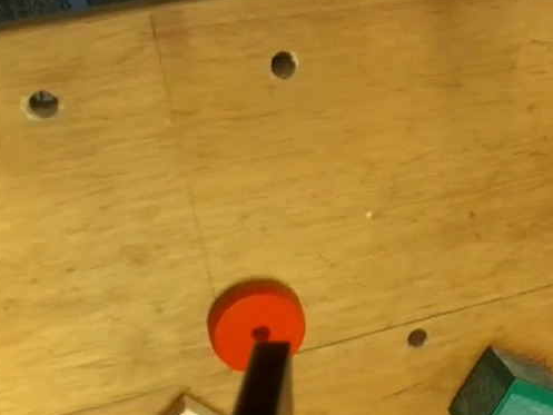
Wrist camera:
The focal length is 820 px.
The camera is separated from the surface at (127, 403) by 12.9 inches.
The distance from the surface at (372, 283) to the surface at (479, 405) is 2.9 inches.
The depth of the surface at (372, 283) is 13.0 inches.
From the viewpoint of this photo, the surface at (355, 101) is 11.8 inches away.
